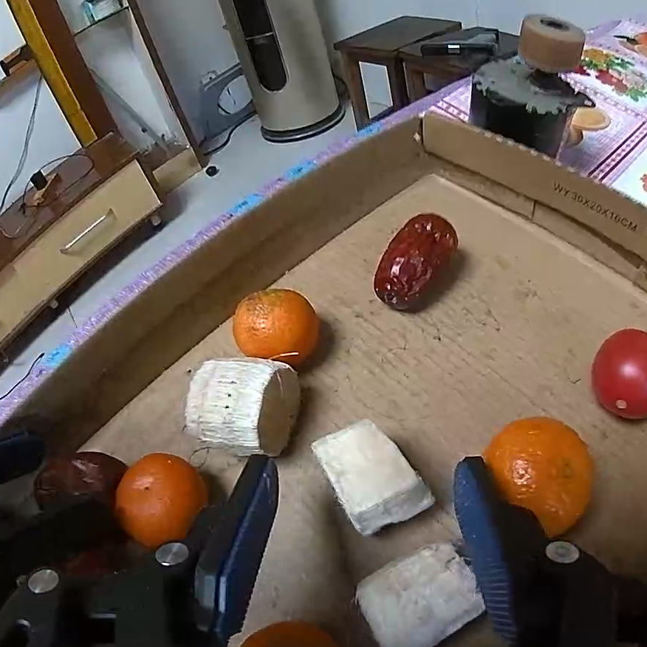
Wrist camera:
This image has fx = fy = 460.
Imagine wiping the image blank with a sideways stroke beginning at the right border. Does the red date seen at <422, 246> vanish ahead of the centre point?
yes
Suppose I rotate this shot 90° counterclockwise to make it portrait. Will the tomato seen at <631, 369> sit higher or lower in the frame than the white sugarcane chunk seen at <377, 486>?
higher
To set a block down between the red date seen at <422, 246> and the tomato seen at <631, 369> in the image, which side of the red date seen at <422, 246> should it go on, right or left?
right
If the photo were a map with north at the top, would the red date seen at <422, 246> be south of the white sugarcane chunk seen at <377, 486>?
no
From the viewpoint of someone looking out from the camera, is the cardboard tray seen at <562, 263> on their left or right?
right
